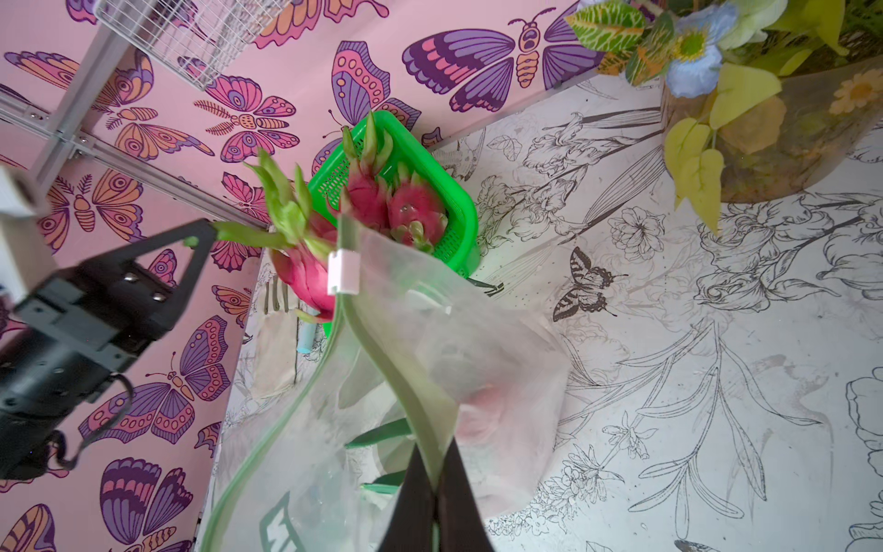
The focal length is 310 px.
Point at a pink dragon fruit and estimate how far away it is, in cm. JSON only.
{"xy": [418, 219], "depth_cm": 42.9}
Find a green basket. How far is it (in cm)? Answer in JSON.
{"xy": [406, 154], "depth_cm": 51.3}
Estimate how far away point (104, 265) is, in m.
0.21
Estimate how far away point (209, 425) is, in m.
0.73
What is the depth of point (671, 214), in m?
0.34
